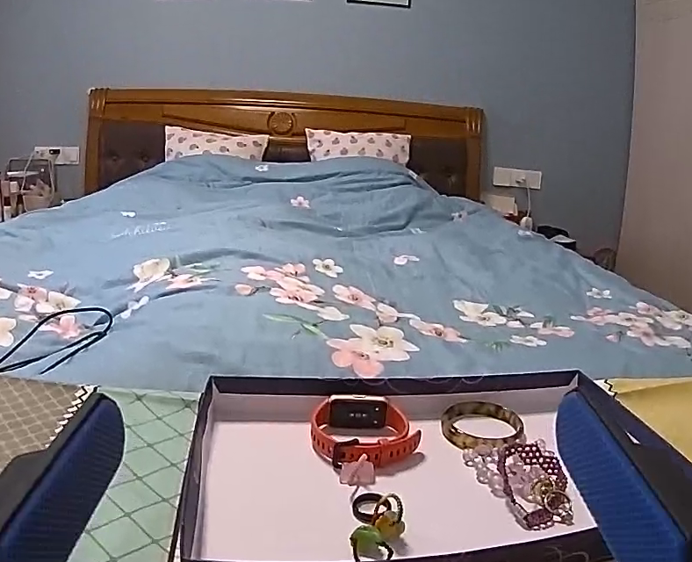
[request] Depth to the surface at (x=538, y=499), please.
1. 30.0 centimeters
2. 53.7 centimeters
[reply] 1
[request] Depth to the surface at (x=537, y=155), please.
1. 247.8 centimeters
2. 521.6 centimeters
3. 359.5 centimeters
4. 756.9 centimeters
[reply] 1
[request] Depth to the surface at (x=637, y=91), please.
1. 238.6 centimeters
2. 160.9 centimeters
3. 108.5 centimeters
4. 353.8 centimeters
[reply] 1
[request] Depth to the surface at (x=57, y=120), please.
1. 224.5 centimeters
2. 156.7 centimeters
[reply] 1
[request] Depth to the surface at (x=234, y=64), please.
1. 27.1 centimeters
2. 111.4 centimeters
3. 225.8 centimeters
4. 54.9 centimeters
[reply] 3
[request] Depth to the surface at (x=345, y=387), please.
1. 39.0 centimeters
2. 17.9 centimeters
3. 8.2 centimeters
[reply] 1
